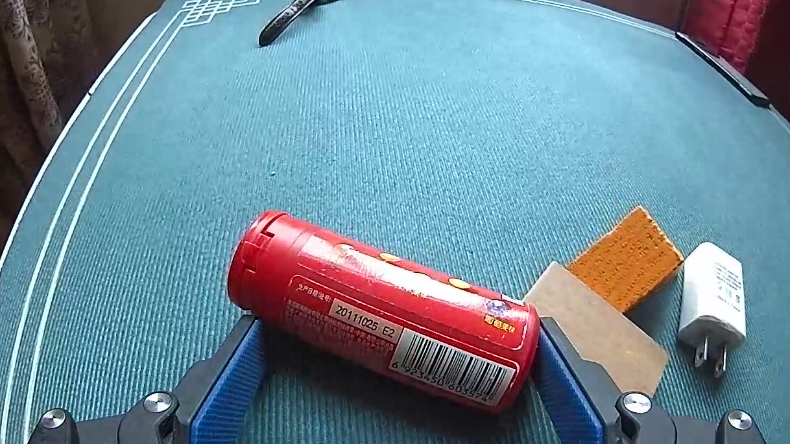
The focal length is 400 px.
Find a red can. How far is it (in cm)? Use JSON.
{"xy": [438, 333], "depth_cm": 9.8}
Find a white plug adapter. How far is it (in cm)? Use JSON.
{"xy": [712, 321], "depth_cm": 11.1}
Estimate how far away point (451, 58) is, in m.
0.253
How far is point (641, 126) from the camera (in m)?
0.228
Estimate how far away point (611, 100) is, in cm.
24.4
